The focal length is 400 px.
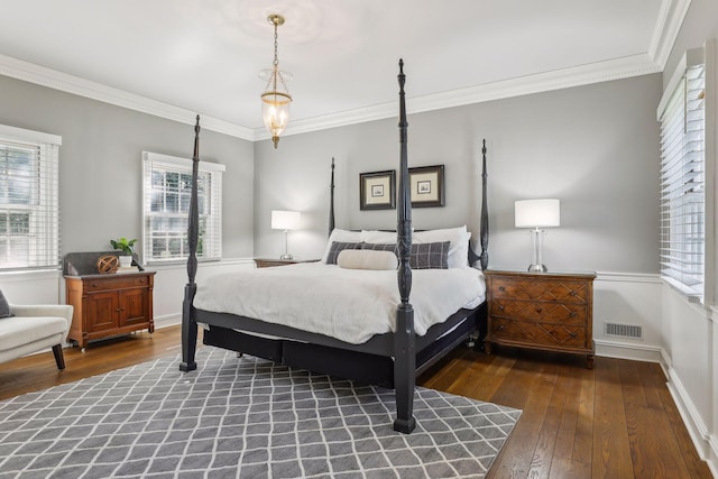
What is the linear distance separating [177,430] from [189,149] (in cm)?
384

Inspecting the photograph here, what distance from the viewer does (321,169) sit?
5.50 m

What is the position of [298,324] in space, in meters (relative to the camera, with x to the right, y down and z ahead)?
(-0.40, 0.57, 2.65)

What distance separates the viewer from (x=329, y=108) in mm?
5016

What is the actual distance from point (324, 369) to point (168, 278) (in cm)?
317

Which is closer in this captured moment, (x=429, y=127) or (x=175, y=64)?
(x=175, y=64)

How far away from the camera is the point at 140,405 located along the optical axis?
2.61 m

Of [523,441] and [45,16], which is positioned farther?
[45,16]

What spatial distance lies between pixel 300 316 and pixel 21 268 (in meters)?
3.03

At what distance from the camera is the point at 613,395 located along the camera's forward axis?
2812 millimetres

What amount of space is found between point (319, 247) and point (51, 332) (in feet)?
10.2

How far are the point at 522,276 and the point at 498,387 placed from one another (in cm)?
109

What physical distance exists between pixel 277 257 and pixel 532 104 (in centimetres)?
385

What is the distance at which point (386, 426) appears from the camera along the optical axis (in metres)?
2.33

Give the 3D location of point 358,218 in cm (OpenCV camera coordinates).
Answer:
(-1, -28, 522)

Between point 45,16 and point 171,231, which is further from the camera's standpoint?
point 171,231

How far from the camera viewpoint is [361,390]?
2852mm

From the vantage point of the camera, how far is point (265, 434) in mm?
2238

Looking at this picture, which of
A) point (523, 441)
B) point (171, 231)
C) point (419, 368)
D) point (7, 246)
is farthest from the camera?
point (171, 231)

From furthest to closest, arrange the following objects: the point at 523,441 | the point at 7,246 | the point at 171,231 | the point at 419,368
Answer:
the point at 171,231
the point at 7,246
the point at 419,368
the point at 523,441

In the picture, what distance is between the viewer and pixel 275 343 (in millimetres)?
2930

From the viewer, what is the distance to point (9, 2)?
2.74 metres

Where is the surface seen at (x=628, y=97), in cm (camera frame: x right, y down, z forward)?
(248, -131, 366)
